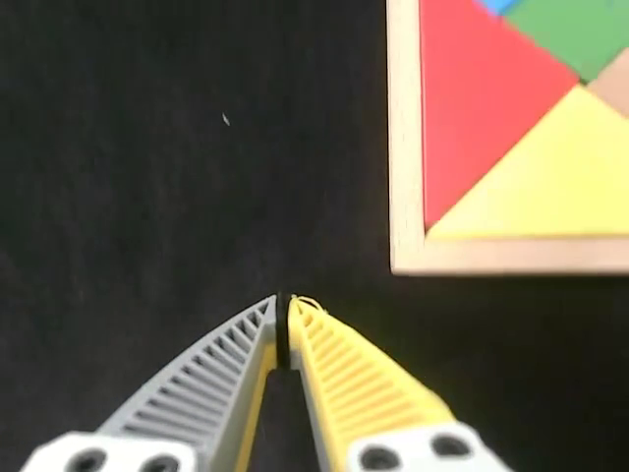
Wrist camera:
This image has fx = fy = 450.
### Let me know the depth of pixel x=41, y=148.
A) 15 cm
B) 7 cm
A

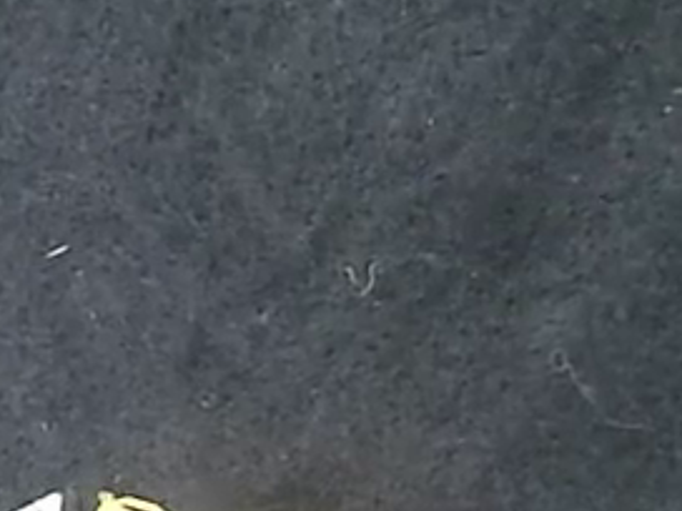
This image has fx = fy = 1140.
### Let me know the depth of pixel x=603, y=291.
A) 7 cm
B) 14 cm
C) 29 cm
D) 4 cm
B

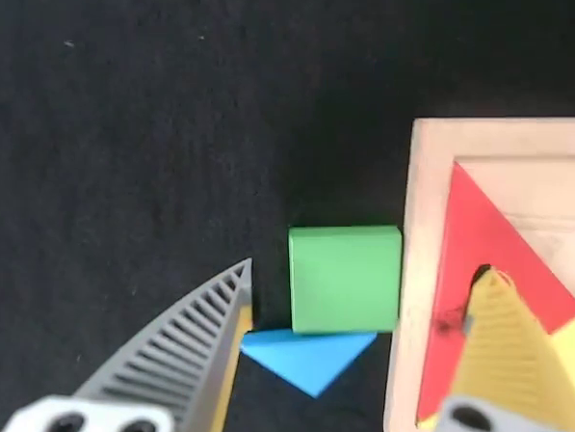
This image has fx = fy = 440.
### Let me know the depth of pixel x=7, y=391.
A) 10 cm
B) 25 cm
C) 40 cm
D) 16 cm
D

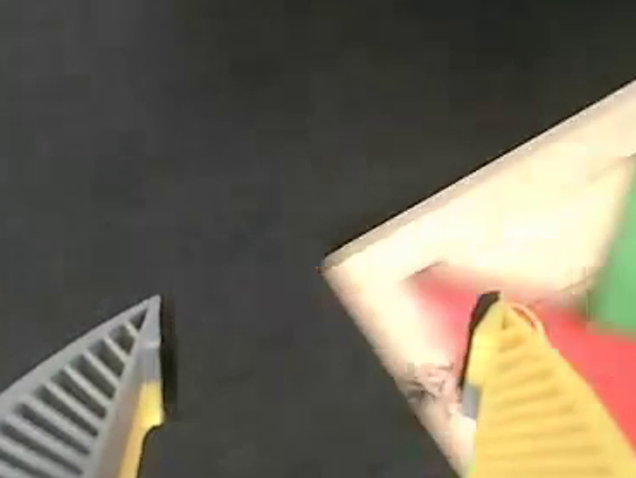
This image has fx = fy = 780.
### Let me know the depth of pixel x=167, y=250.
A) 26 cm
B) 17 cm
B

